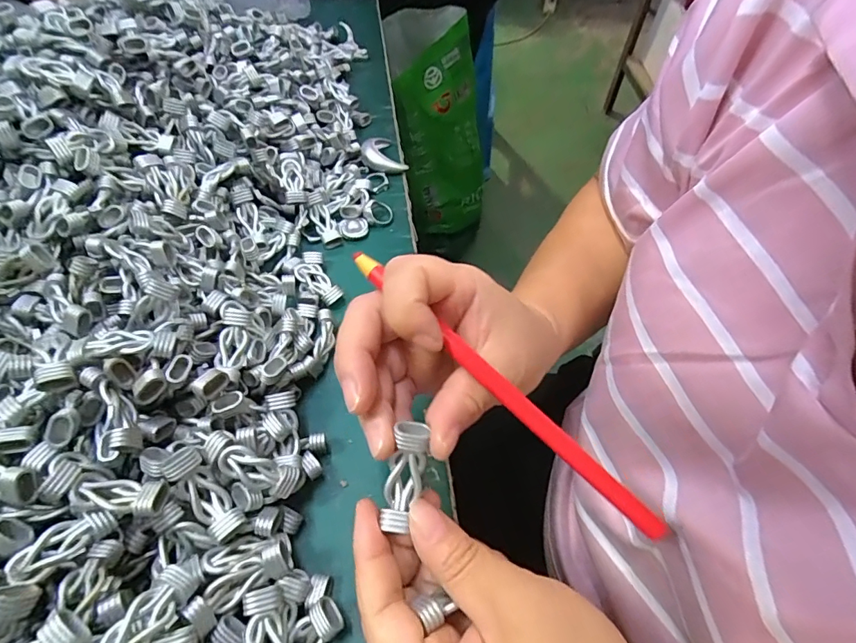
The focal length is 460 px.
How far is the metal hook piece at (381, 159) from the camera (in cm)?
39.8
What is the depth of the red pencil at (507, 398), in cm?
19.7
